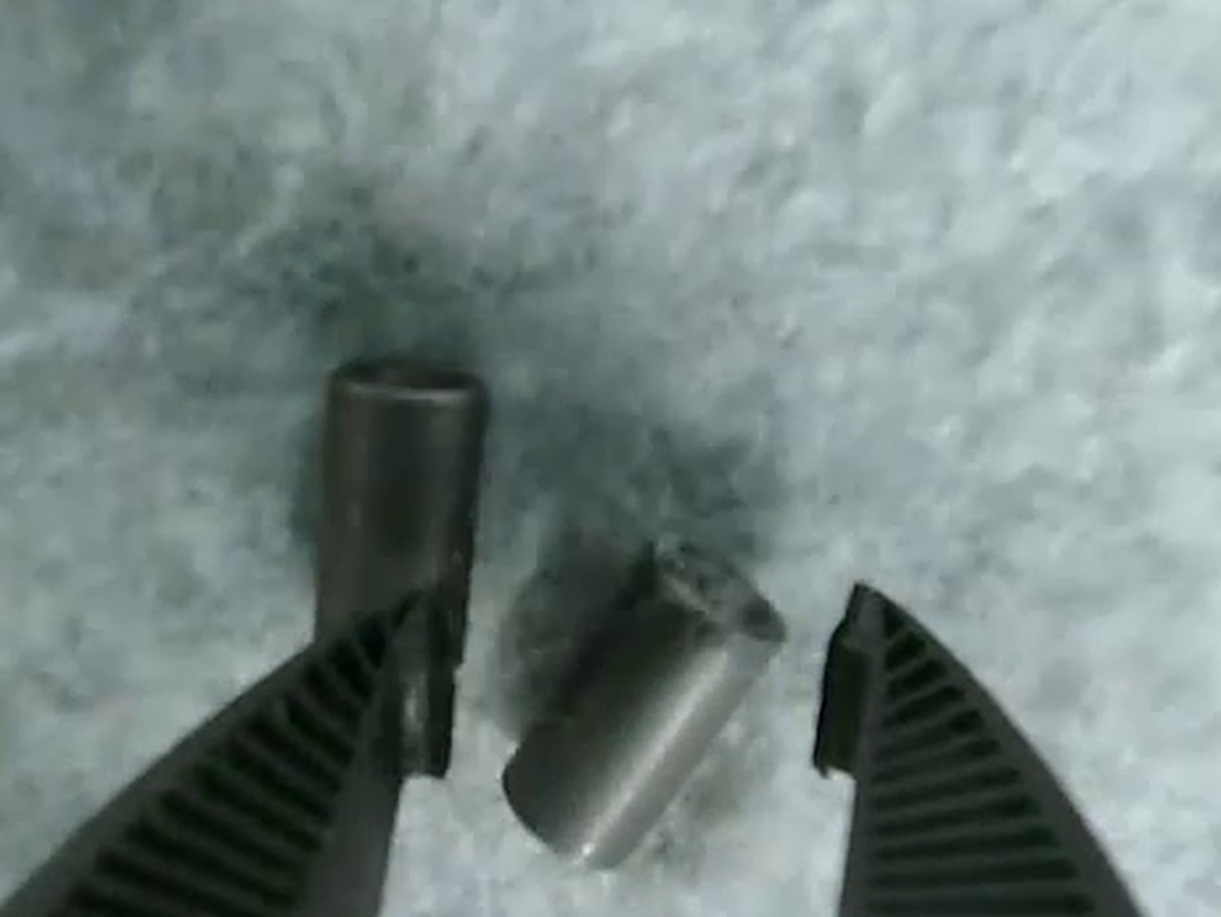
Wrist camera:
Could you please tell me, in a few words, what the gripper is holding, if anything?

Nothing is held between its fingers.

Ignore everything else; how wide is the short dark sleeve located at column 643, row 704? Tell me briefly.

Roughly 1.7cm.

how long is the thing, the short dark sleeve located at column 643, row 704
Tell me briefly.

My estimate is 3.6cm.

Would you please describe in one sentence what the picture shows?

Two dark metallic cylinders rest on a mottled pale grey surface, with the two ribbed dark fingers of a gripper reaching in from the bottom of the view.

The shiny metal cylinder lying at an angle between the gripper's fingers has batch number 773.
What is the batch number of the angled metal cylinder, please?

Batch number 773

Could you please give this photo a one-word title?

Cylinders

